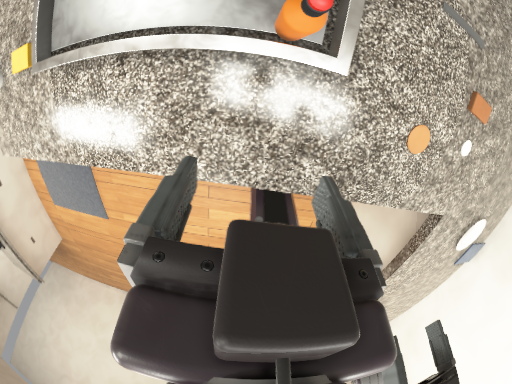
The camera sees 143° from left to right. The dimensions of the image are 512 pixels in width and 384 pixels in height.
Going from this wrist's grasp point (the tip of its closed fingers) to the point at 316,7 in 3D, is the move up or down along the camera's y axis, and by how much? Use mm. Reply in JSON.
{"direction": "up", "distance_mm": 166}

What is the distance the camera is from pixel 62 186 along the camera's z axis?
5.580ft

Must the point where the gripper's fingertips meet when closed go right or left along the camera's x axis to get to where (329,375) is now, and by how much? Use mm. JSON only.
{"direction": "right", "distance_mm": 19}

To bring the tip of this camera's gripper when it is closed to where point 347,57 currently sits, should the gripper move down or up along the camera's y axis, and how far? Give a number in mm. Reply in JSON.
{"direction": "up", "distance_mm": 238}

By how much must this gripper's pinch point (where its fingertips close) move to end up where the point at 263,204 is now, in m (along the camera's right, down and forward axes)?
(0.036, 0.072, 0.885)

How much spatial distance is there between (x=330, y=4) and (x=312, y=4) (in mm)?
18

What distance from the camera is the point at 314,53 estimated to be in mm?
296

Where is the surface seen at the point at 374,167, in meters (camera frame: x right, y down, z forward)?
(0.328, -0.068, 0.502)

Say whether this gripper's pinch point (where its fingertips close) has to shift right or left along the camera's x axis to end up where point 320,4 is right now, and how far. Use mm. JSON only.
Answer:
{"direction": "right", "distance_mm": 59}

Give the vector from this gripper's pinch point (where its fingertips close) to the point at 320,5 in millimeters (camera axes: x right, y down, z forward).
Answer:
(59, -166, -28)

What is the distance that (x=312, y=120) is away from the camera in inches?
17.09

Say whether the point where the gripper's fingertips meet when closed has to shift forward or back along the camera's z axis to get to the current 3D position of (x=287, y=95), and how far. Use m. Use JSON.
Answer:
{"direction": "forward", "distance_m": 0.244}

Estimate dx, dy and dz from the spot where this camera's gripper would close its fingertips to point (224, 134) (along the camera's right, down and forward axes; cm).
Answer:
(-7.5, -12.4, 30.1)

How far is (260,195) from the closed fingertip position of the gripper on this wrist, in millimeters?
944

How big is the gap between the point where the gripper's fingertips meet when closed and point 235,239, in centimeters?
11.0

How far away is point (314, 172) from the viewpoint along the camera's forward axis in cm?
51.7

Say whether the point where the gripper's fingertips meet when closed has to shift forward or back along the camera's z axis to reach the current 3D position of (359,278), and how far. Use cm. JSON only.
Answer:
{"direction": "back", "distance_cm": 8.9}

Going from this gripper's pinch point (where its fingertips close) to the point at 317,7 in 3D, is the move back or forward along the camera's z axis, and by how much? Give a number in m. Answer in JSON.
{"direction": "back", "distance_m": 0.025}
